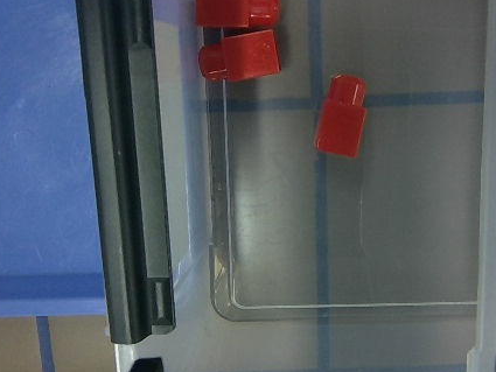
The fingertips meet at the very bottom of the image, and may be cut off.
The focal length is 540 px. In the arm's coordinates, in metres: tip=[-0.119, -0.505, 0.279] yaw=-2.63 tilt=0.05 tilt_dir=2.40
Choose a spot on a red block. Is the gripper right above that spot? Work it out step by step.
Red block: pixel (342, 118)
Where the gripper would land: (296, 190)
Error right in the picture ≈ 0.032 m
Error up in the picture ≈ 0.060 m
Picture right, in the arm's axes = (cos(yaw), sin(yaw)) = (cos(-2.63), sin(-2.63)) = (-0.872, -0.490)
Picture up, in the arm's axes = (-sin(yaw), cos(yaw)) = (0.490, -0.872)
Move = error right * picture right + error up * picture up = 0.032 * (-0.872, -0.490) + 0.060 * (0.490, -0.872) = (0.001, -0.068) m
Goal = tip + move = (-0.119, -0.505) + (0.001, -0.068) = (-0.118, -0.573) m
Distance to move = sqrt(0.001^2 + (-0.068)^2) = 0.068 m
Lined up (within 0.02 m)? 0.068 >= 0.02, so no
